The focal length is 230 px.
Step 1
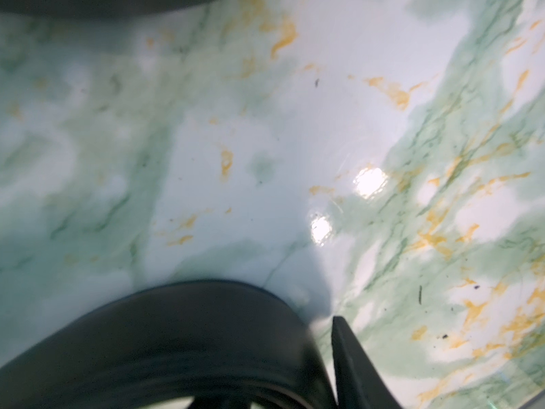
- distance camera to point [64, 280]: 3.1 inches
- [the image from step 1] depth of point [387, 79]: 2.8 inches
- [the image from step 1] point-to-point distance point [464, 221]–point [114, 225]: 5.3 inches
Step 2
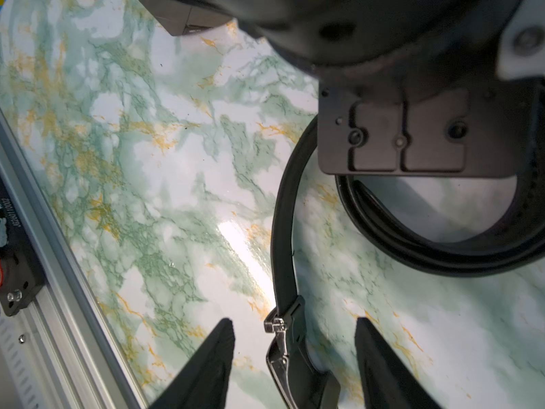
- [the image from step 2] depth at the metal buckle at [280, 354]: 5.9 inches
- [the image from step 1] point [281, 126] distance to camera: 2.8 inches
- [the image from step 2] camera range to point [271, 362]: 5.9 inches
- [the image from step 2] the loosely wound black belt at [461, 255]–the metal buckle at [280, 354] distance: 4.8 inches
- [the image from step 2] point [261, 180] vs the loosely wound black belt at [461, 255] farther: point [261, 180]
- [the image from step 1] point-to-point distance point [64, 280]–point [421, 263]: 5.3 inches
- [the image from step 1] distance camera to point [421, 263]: 3.8 inches
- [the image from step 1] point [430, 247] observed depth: 3.8 inches
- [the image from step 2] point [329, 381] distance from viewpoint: 6.4 inches
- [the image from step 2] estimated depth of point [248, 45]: 7.9 inches
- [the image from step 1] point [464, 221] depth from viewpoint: 3.7 inches
